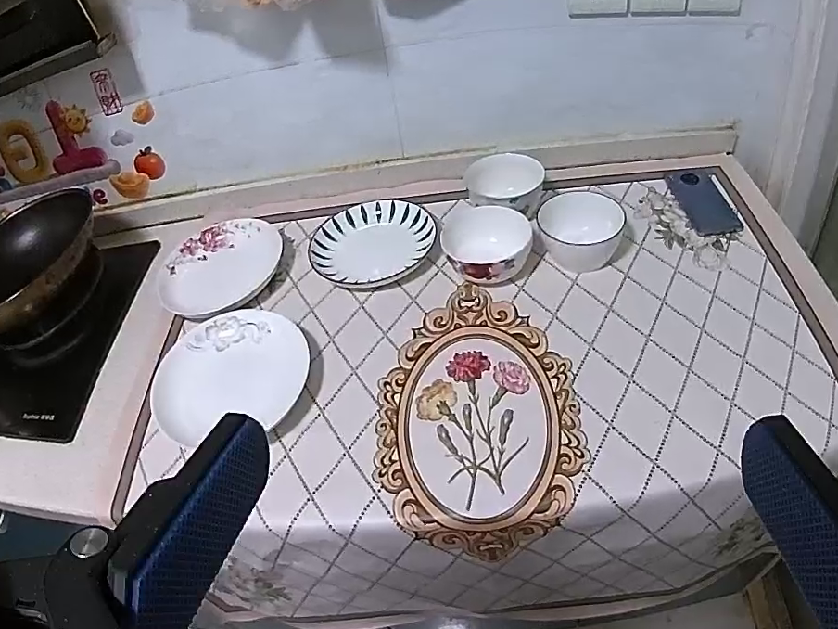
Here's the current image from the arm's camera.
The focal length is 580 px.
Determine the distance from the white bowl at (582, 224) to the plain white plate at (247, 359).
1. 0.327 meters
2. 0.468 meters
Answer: 2
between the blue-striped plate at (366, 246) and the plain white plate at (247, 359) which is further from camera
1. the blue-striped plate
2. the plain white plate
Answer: 1
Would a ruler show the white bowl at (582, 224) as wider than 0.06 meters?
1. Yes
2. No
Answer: 1
